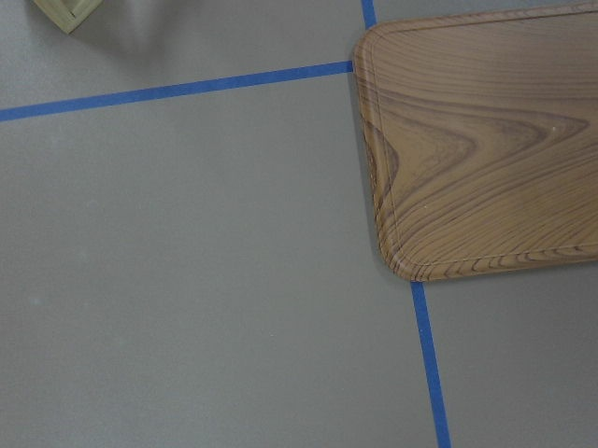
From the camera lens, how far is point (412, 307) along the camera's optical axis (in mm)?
349

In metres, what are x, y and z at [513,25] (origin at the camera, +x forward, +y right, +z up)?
(0.361, 0.178, 0.168)

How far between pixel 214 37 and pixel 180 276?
20.4 centimetres

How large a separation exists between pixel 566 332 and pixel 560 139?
156 mm

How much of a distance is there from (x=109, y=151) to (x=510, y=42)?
0.344 metres

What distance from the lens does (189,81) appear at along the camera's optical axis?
36.5 cm

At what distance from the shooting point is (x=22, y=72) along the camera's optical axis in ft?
1.194

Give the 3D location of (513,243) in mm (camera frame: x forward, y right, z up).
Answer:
(345, 170, -13)

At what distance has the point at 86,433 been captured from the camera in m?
0.338

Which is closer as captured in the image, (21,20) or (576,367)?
(576,367)

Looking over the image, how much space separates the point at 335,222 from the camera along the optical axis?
0.355 metres

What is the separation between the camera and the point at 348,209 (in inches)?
14.00

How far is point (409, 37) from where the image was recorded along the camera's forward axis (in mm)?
359

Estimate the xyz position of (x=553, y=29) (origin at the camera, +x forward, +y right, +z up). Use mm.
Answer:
(361, 212, 165)

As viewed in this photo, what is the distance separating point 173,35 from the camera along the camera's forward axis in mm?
369

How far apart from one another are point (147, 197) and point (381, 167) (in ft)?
0.631

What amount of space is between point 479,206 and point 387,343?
5.20 inches

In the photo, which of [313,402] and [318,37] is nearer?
[313,402]

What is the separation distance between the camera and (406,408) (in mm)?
342

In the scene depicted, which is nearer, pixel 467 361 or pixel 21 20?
pixel 467 361

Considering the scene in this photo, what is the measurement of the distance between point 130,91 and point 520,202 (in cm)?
33.3
